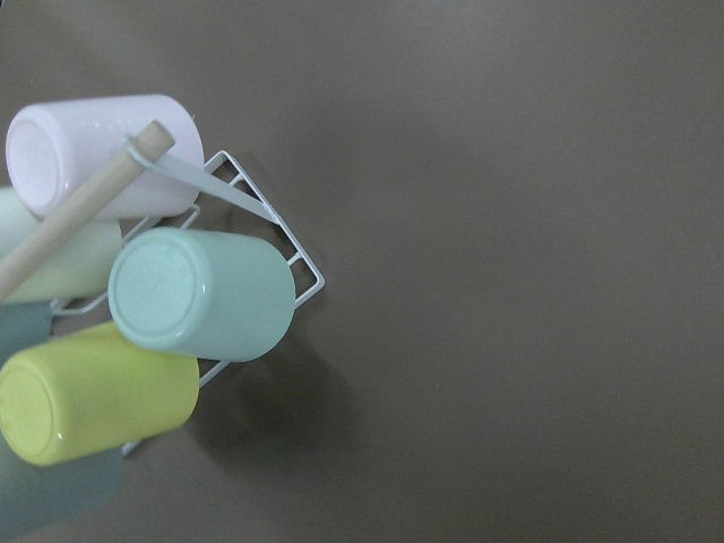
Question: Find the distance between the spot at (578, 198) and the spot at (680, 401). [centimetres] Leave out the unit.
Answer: 15.1

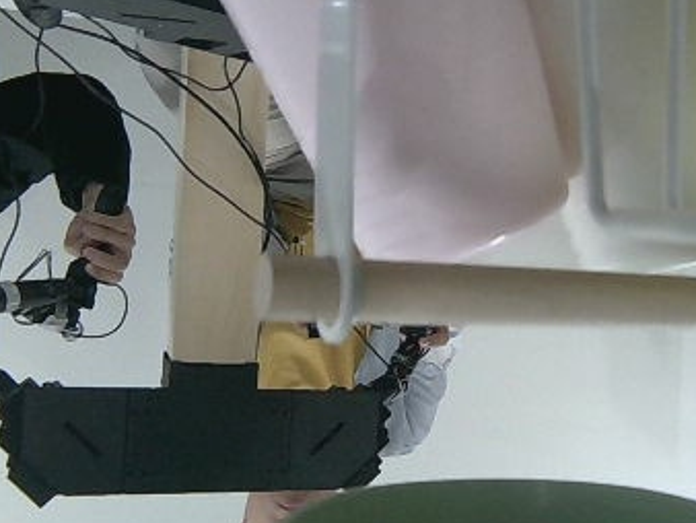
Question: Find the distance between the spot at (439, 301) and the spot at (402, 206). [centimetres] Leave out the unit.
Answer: 4.1

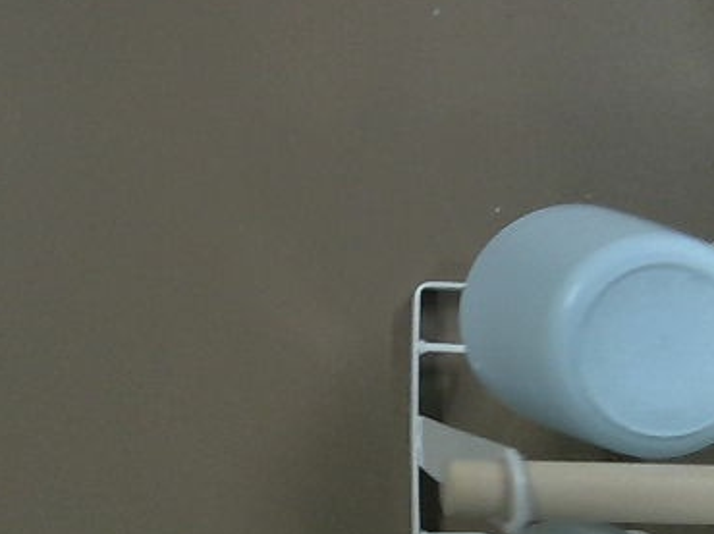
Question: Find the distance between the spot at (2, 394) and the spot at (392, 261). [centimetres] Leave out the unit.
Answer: 17.4

